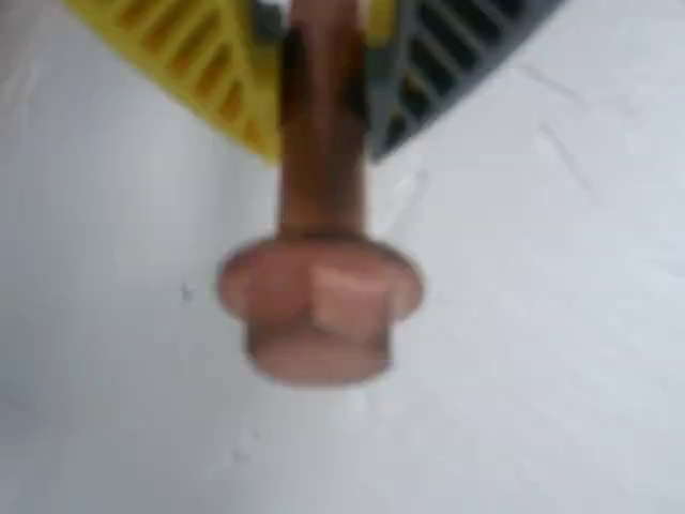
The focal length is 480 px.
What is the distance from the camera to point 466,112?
0.164 meters

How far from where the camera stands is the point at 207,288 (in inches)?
7.21

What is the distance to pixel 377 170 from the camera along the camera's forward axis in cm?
17.0

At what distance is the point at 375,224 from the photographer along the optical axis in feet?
0.567

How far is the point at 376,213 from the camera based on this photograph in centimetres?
17.2

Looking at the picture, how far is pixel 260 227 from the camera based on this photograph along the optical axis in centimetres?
17.7

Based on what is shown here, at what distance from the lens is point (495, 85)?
16.2cm

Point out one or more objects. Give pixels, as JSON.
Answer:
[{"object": "copper bolt", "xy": [322, 301]}]
